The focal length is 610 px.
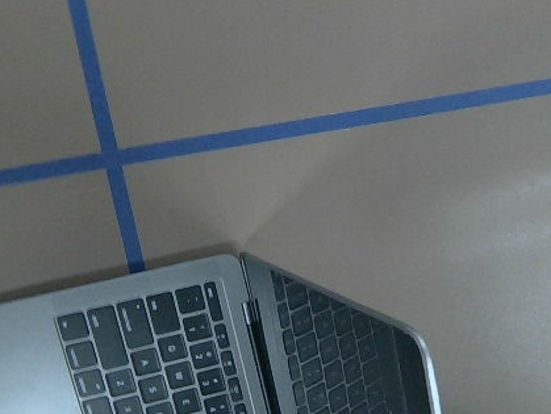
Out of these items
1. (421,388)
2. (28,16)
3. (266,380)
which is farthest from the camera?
(266,380)

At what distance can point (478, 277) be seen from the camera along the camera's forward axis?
411mm

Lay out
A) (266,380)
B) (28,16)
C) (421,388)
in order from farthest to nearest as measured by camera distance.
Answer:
(266,380) > (28,16) > (421,388)

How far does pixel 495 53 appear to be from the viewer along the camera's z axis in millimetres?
392

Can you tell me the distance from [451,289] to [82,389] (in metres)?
0.253

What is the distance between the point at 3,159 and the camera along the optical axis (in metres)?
0.380

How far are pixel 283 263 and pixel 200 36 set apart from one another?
0.492ft

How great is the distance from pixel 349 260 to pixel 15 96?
0.748ft

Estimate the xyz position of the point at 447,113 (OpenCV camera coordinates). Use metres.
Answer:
(0.112, -0.061, 0.395)

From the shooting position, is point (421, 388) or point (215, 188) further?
point (215, 188)

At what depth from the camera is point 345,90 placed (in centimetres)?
38.9

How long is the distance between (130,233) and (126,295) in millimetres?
39

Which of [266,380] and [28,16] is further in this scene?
[266,380]

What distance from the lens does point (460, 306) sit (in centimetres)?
41.3

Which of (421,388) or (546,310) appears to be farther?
(546,310)

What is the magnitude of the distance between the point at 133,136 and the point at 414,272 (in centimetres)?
20.3

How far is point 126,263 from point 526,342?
0.281 metres

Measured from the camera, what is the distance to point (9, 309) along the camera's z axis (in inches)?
15.16

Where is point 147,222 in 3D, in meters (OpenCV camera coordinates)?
(-0.080, 0.010, 0.391)

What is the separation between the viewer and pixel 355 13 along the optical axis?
383 mm

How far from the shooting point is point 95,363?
39.2 centimetres

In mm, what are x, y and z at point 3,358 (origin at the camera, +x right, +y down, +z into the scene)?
(-171, 95, 388)

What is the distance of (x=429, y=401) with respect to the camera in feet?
0.659
